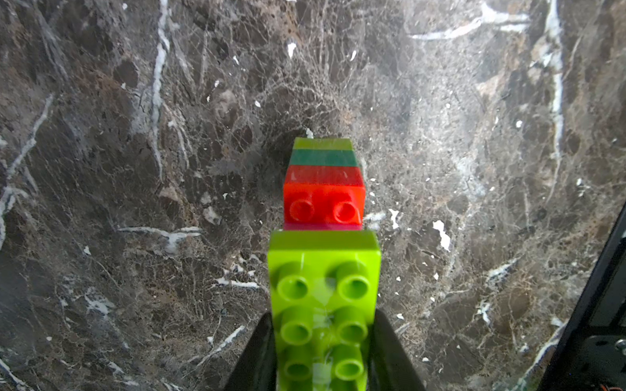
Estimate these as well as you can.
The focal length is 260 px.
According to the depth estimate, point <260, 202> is nine inches from the camera.
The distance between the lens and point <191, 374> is thirteen inches.
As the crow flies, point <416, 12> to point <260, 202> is six inches.
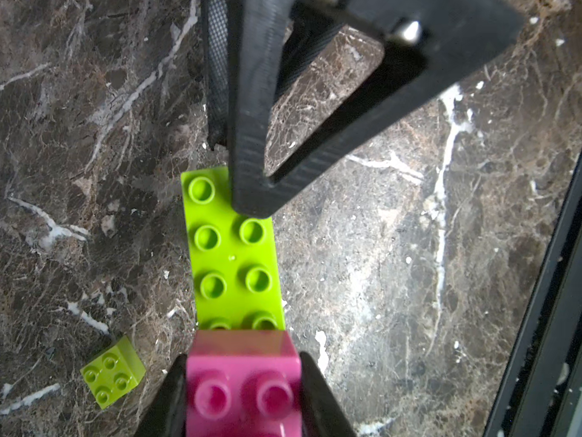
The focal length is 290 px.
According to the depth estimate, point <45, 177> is eight inches from the camera.
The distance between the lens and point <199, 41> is nine inches.
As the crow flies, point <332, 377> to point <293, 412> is seven inches.
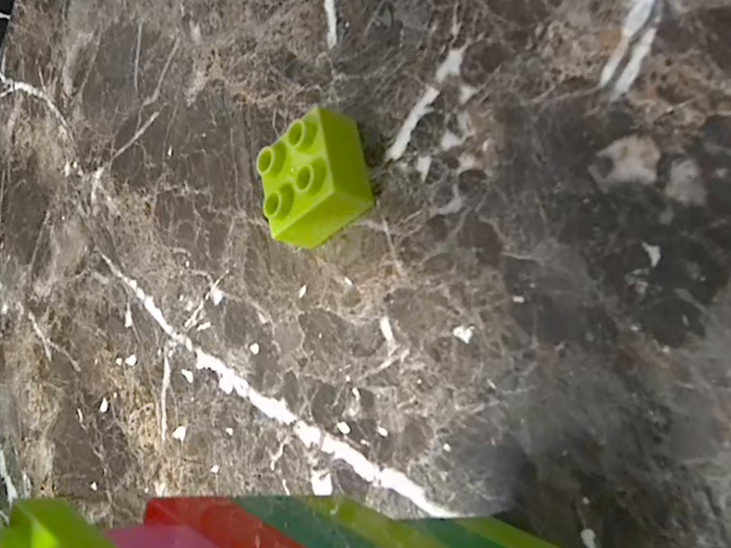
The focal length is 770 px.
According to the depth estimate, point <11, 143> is twenty inches from the camera.
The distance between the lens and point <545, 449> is eight inches.
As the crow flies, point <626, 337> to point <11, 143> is eighteen inches.
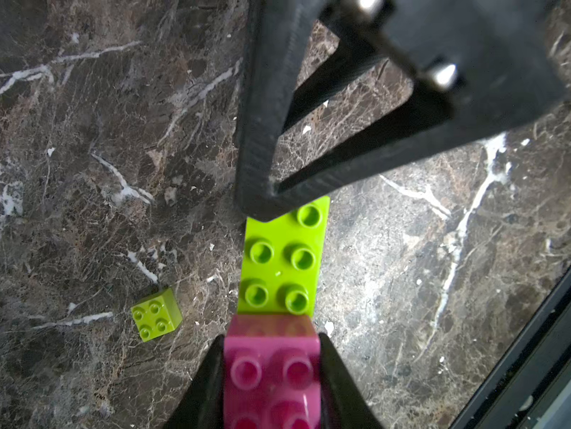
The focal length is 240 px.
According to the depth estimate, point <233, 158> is nine inches from the camera.
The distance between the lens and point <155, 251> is nine inches.
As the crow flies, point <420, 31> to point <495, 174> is nine inches.
